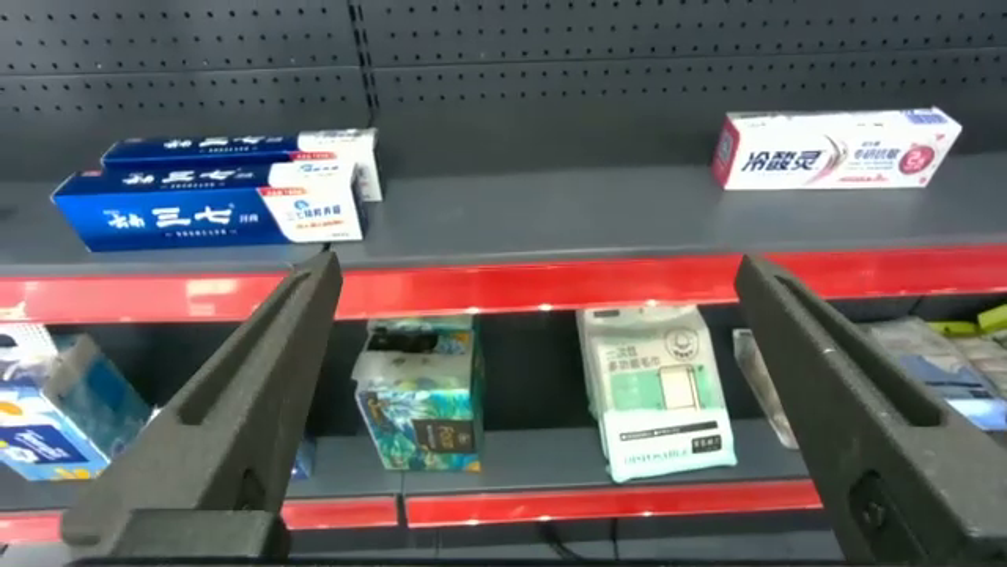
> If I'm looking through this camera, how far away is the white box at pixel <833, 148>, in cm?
Looks like 43cm.
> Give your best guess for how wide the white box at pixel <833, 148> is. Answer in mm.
64mm or so.
